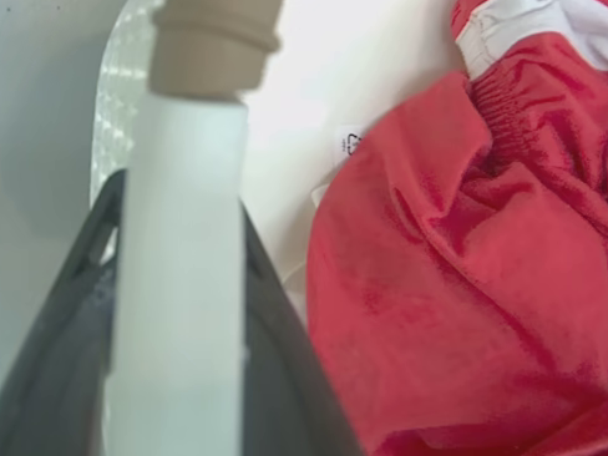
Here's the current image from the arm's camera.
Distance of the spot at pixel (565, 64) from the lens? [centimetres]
Estimated at 18.6 cm.
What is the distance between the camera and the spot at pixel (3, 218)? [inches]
9.1 in, roughly.
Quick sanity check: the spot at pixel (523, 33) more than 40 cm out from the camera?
No.
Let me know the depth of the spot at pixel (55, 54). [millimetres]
About 225 mm.
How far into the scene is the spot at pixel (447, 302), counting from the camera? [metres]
It's 0.176 m away.
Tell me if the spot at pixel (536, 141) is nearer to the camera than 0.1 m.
No.
